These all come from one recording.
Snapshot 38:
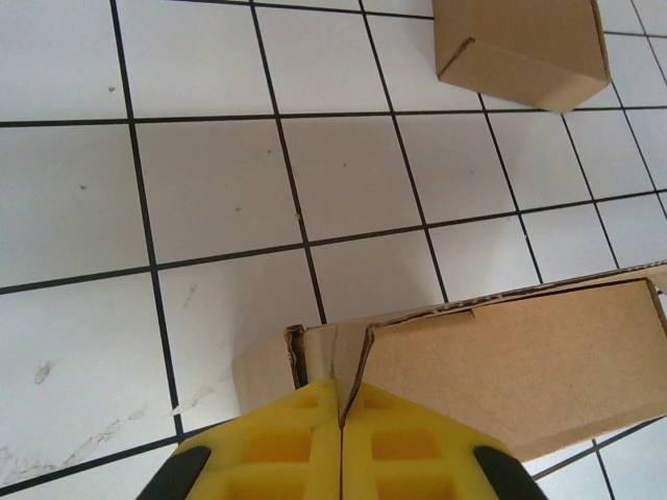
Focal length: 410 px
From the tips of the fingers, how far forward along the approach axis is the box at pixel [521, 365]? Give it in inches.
Roughly 1.4 inches.
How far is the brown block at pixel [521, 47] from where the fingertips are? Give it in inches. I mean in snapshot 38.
Roughly 14.1 inches.
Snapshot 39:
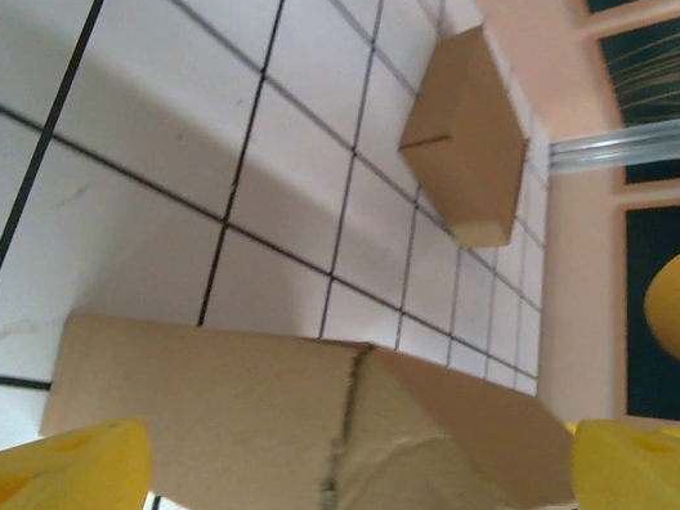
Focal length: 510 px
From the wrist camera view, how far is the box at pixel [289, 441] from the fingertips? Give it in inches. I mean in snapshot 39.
Roughly 1.8 inches.
